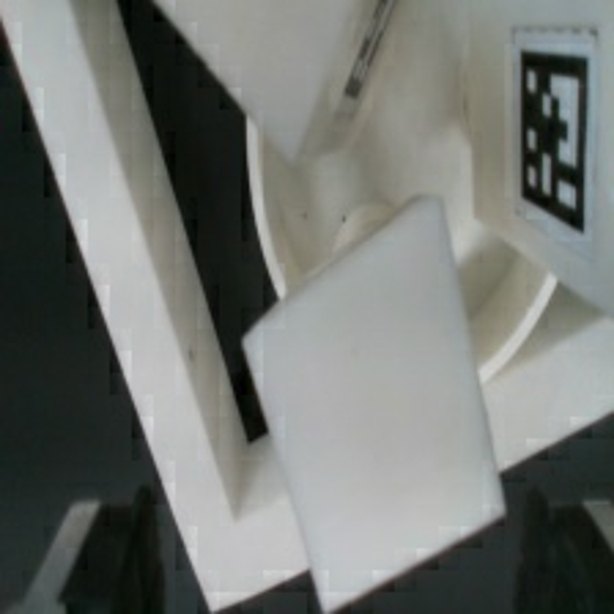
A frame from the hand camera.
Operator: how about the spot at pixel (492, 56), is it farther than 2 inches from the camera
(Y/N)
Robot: Y
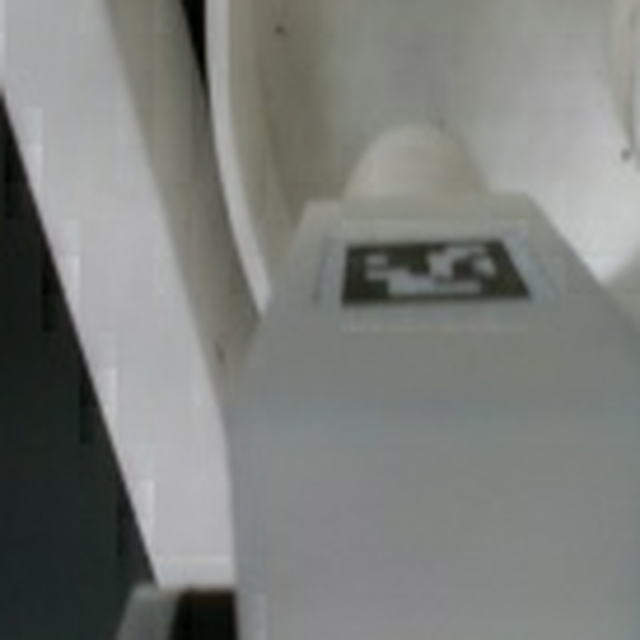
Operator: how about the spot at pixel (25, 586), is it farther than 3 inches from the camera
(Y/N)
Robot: Y
